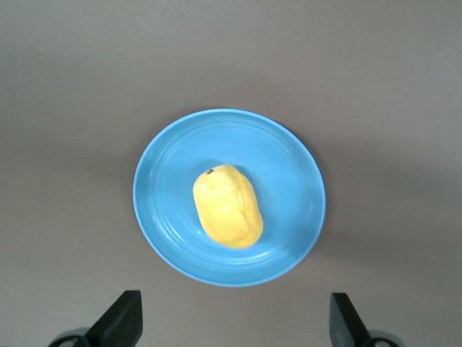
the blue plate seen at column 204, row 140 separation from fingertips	197 millimeters
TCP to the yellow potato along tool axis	138 millimeters
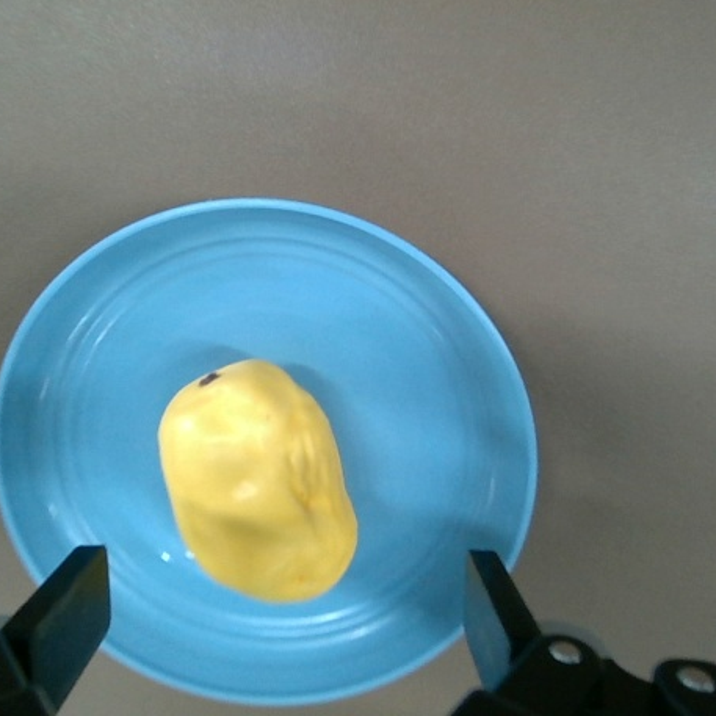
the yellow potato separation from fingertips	41 millimeters
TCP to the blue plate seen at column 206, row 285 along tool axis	66 millimeters
